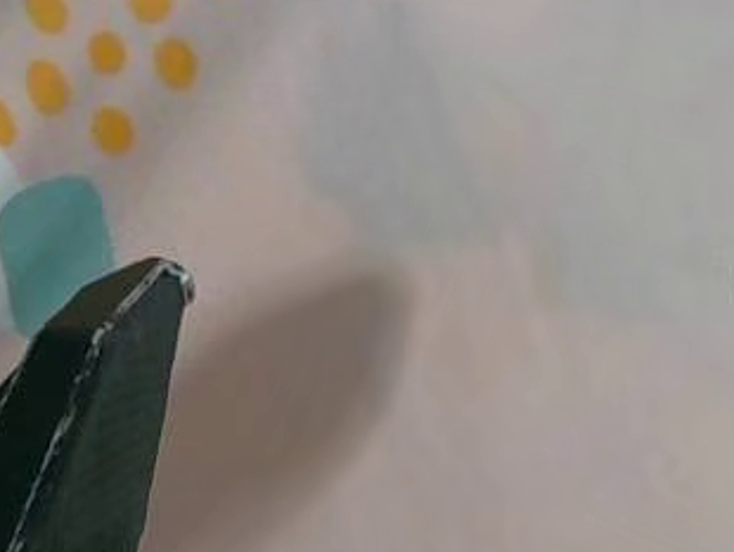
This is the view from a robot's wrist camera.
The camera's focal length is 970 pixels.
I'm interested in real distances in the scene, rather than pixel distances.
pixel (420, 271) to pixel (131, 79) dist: 5 centimeters
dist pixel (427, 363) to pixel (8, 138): 7 centimeters
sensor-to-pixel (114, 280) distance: 10 centimeters
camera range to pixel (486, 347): 17 centimeters
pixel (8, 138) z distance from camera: 14 centimeters
